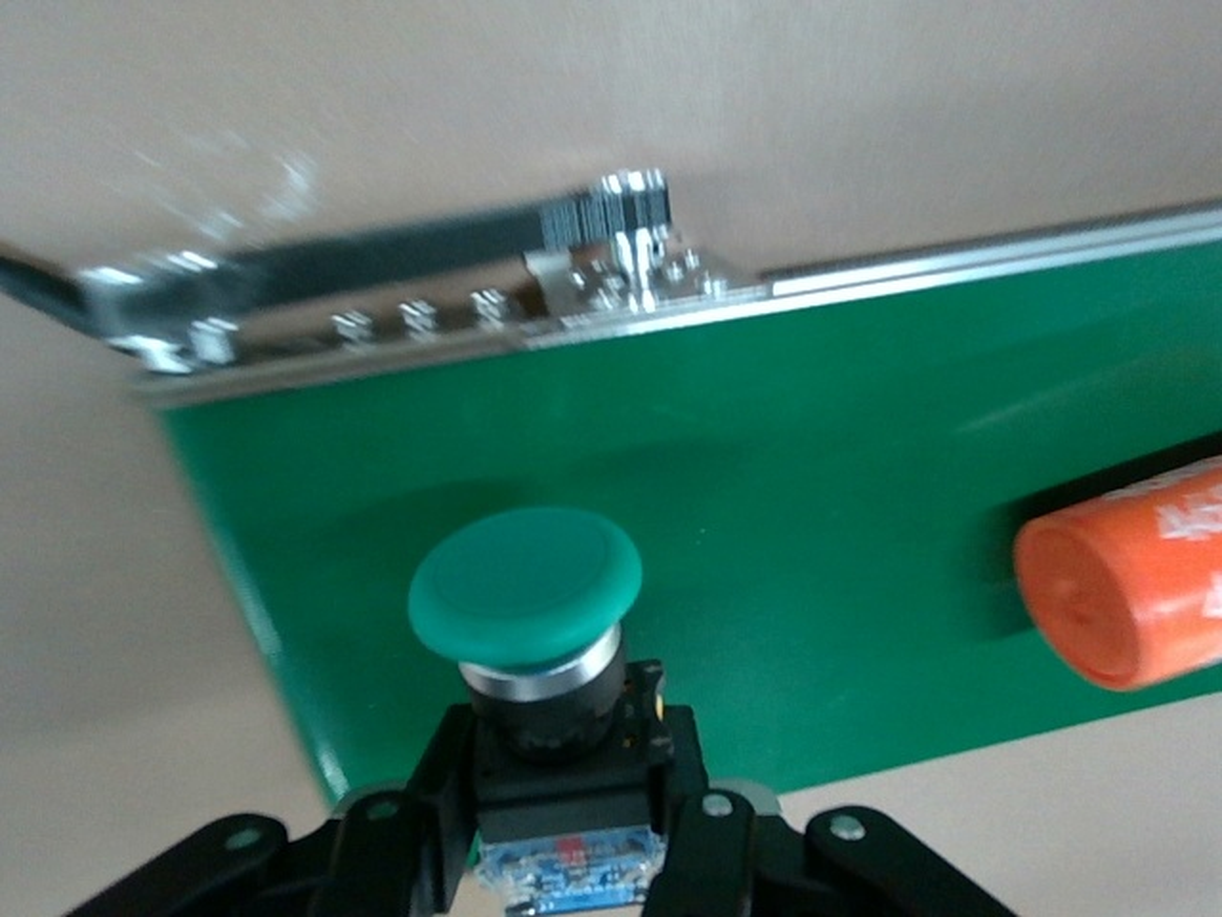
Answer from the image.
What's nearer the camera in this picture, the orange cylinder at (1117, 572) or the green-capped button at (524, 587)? The green-capped button.
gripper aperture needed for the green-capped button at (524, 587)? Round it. ~4 centimetres.
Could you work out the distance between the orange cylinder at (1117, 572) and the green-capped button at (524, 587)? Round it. ~14 centimetres.
